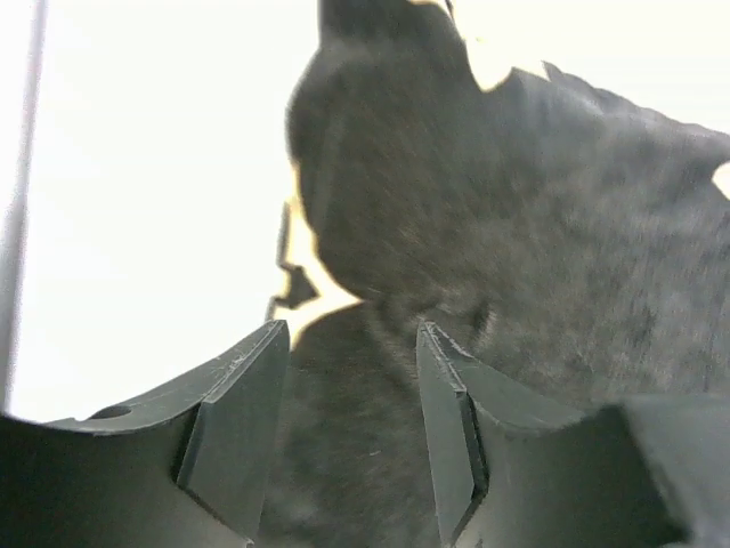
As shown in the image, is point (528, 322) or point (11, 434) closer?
point (11, 434)

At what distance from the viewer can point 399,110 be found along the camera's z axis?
324mm

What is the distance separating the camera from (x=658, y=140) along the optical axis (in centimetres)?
34.1

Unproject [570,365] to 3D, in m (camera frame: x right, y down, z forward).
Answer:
(0.148, 0.062, 0.323)

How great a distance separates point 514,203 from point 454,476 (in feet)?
0.903

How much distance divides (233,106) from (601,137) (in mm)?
276

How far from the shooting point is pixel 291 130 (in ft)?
1.034

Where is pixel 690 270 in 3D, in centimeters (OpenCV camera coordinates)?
(24.1, -0.8, 32.9)

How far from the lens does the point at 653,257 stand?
329 mm

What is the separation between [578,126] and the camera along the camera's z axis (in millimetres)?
339

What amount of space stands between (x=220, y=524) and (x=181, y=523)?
0.016 meters

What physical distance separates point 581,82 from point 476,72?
9.0cm

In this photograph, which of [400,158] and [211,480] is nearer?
[211,480]

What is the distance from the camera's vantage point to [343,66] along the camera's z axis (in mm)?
322

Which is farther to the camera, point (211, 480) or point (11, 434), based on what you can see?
point (211, 480)

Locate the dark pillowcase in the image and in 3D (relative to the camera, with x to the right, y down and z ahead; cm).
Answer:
(513, 228), at (10.7, -3.8, 32.7)

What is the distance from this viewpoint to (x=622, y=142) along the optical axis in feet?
1.111

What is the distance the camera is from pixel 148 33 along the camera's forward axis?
30.4 cm
